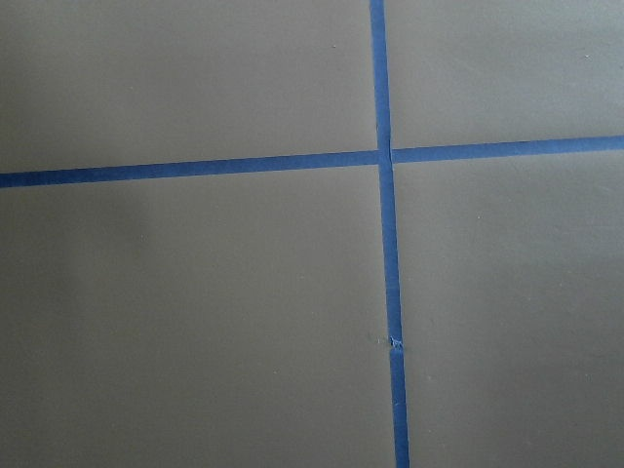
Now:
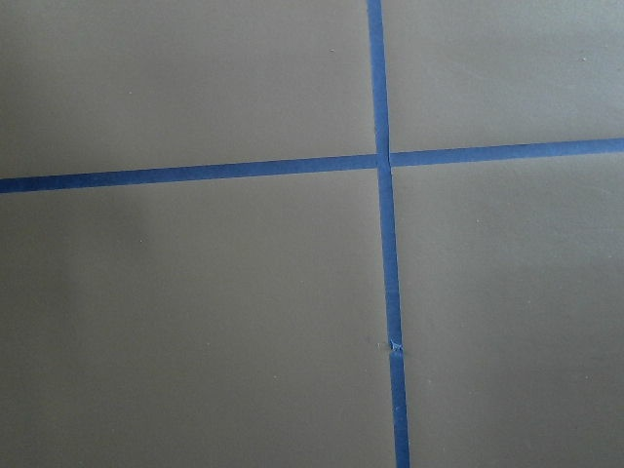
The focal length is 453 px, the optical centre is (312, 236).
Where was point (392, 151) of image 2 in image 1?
[393, 147]
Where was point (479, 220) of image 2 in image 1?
[480, 217]
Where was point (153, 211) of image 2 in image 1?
[154, 206]
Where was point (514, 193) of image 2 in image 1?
[515, 190]
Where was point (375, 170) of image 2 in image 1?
[377, 166]
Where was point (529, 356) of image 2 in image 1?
[529, 353]
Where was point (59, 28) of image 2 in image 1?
[60, 22]
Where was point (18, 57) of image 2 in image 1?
[18, 50]
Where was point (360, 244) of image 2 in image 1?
[361, 240]
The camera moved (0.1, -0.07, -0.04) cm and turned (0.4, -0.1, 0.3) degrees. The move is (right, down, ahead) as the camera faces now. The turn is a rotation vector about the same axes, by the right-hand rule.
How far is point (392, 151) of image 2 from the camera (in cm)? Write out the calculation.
In image 1: (393, 147)
Lens distortion: small
Corrected for the turn = (393, 147) rotated by (-0.4, 0.1, -0.3) degrees = (393, 150)
Disparity in x = 393 - 392 = 1 px, too small to triangulate
Estimated depth ≈ 32.6 cm
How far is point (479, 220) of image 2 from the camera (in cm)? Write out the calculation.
In image 1: (480, 217)
Lens distortion: small
Corrected for the turn = (480, 217) rotated by (-0.4, 0.1, -0.3) degrees = (481, 219)
Disparity in x = 481 - 479 = 2 px, too small to triangulate
Estimated depth ≈ 32.8 cm
